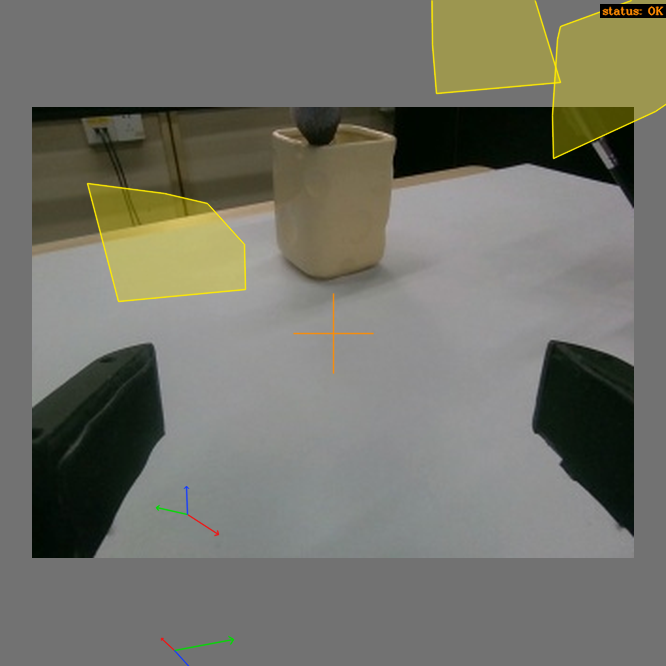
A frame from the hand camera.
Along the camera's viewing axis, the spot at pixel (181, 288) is 337 millimeters out.
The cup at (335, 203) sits 310 millimeters from the camera.
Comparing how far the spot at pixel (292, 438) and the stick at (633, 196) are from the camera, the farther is the stick at (633, 196).
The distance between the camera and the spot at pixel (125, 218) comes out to 1358 millimeters.
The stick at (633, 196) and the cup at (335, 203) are 191 millimeters apart.
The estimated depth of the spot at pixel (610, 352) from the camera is 282 millimeters.
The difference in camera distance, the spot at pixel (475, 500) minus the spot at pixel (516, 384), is -65 millimeters.
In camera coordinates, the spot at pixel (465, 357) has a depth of 273 millimeters.
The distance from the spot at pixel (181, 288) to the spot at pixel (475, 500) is 268 millimeters.
